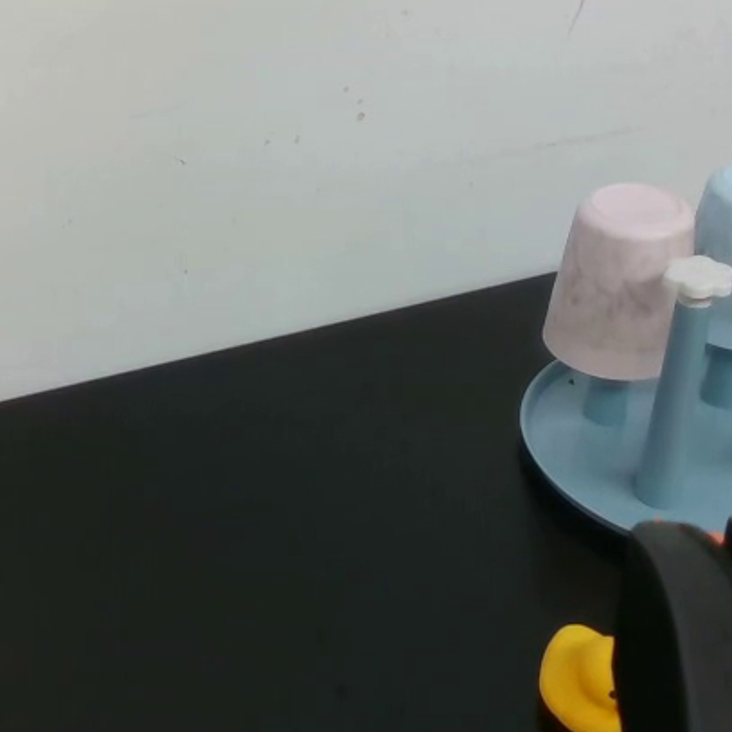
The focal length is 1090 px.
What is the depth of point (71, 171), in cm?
62.3
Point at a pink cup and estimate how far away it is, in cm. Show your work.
Pixel: (608, 312)
Opposite edges: (593, 377), (647, 186)
Size in pixels = sqrt((647 - 593)^2 + (377 - 186)^2) = 198 px
Physical size ≈ 10.6 cm
Depth = focal length * physical size / size in pixels = 1090 * 10.6 / 198 = 58.4 cm
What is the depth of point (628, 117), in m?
0.771
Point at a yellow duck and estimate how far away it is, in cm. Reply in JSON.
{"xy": [578, 687], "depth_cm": 46.9}
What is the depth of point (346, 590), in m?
0.538
